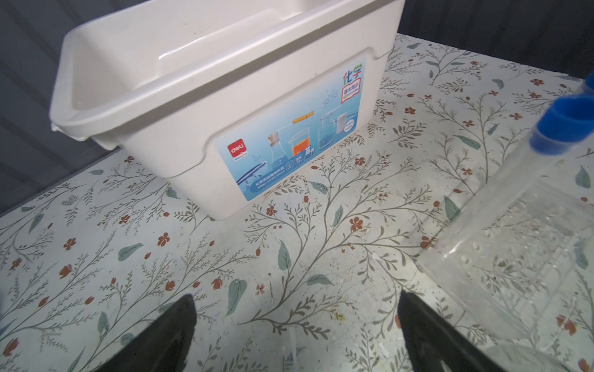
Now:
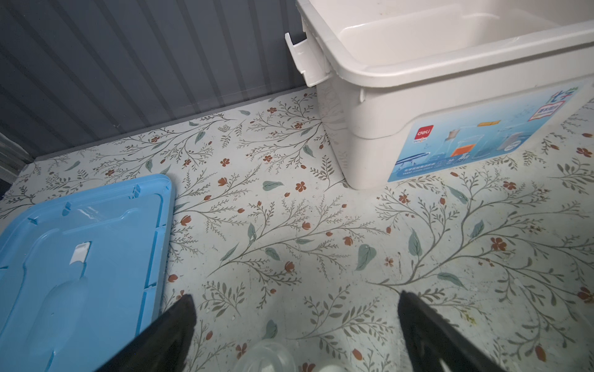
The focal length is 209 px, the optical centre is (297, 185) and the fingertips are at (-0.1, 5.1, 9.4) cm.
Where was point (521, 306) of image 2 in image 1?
[380, 280]
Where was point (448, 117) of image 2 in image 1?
[250, 127]
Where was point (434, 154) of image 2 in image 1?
[273, 160]
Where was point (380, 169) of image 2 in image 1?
[225, 195]
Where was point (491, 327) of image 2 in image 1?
[358, 315]
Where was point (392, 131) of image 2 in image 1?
[194, 161]
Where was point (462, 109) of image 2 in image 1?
[258, 115]
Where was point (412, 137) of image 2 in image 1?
[228, 156]
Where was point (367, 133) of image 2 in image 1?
[165, 172]
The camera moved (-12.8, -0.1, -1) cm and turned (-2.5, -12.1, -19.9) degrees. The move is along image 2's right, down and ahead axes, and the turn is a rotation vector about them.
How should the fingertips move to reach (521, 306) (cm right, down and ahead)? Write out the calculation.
In image 1: (380, 280)
Lens distortion: small
Corrected for the turn = (380, 280) rotated by (2.5, 12.1, 19.9) degrees = (392, 310)
Disparity in x = 392 - 521 = -129 px
Pixels from centre = 392 - 297 = 95 px
Depth = (focal length × move right - pixels from centre × move ahead) / disparity = (209 × (-12.8) - 95 × (-1)) / (-129) = (-2675.2 - (-95)) / (-129) = -2580.2 / (-129) = 20.0 cm
Right of the camera ≈ 21.5 cm
Down from the camera ≈ 10.8 cm
From the fingertips = (right, down, depth) - fingertips = (21.5, 10.8, 20.0) - (-0.1, 5.1, 9.4) = (21.6, 5.7, 10.6) cm
Between the fingers? no
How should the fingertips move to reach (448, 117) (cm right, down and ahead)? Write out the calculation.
In image 1: (250, 127)
Lens distortion: small
Corrected for the turn = (250, 127) rotated by (2.5, 12.1, 19.9) degrees = (318, 113)
Disparity in x = 318 - 448 = -130 px
Pixels from centre = 318 - 297 = 21 px
Depth = (focal length × move right - pixels from centre × move ahead) / disparity = (209 × (-12.8) - 21 × (-1)) / (-130) = (-2675.2 - (-21)) / (-130) = -2654.2 / (-130) = 20.4 cm
Right of the camera ≈ 14.7 cm
Down from the camera ≈ -6.3 cm
From the fingertips = (right, down, depth) - fingertips = (14.7, -6.3, 20.4) - (-0.1, 5.1, 9.4) = (14.8, -11.4, 11.0) cm
Between the fingers? no
